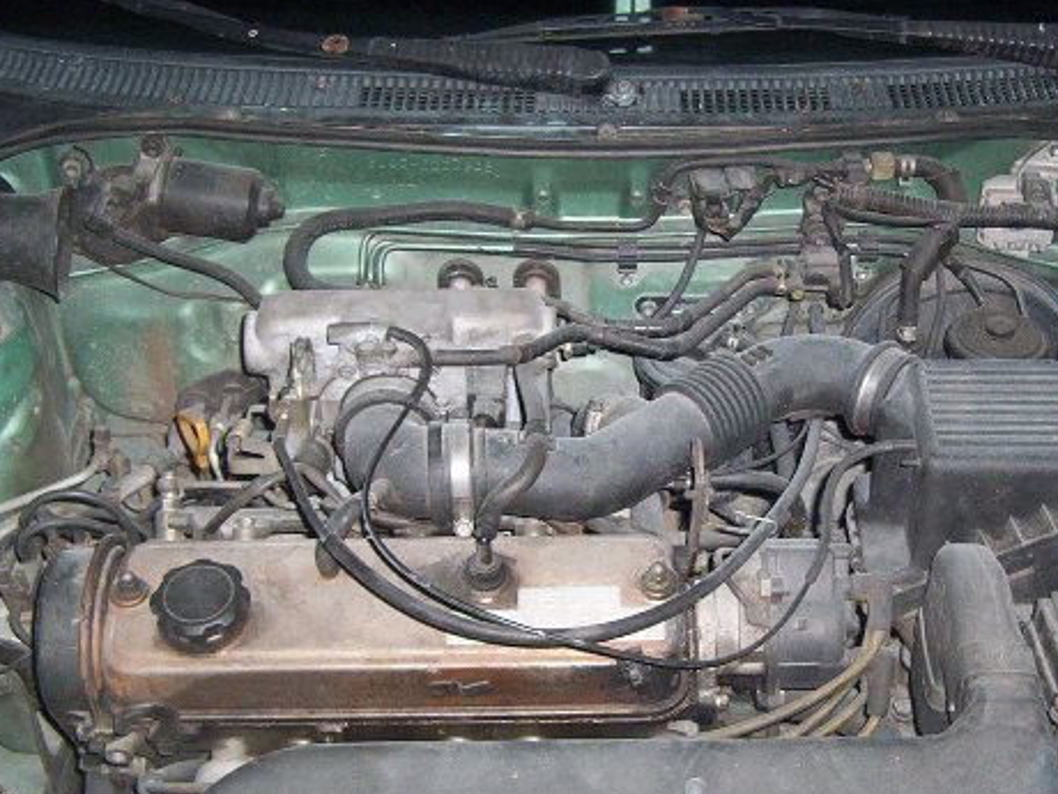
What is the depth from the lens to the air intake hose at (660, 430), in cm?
118.5
